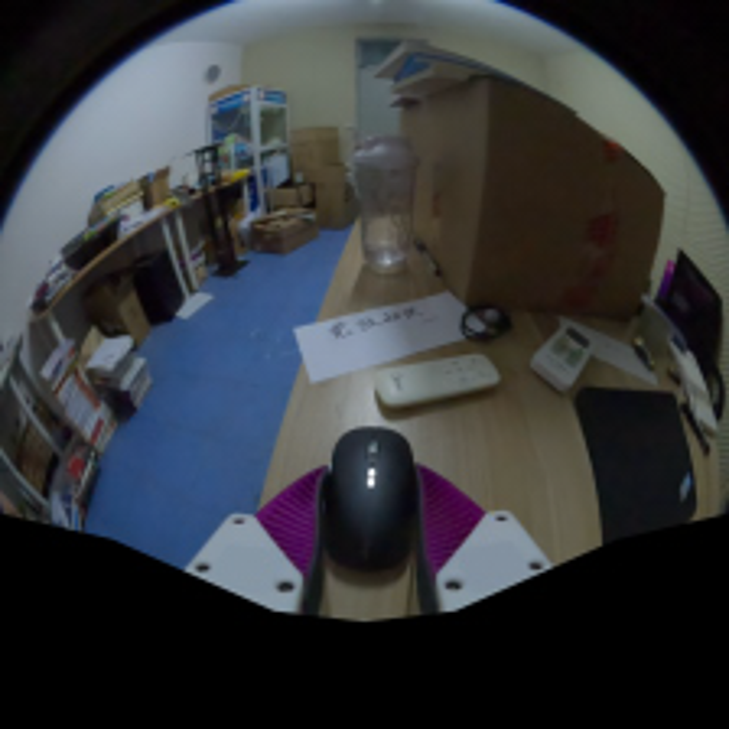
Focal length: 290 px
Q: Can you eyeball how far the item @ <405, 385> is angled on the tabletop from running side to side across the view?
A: 11°
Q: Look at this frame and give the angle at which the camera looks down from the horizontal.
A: 45°
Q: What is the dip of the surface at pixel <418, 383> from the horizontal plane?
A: 2°
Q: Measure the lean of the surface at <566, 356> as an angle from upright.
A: 89°
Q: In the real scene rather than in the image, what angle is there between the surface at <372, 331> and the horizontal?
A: 1°
